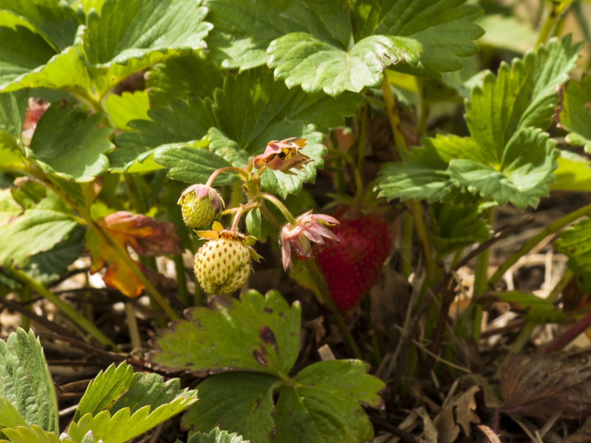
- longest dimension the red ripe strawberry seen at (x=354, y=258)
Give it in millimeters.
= 31
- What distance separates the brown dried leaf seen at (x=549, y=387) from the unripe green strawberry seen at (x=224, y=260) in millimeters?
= 136
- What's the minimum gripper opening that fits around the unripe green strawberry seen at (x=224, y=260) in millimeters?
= 18
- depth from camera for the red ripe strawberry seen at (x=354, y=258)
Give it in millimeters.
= 436
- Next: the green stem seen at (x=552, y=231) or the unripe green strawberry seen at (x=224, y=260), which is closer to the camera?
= unripe green strawberry
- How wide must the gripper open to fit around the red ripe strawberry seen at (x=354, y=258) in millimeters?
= 20
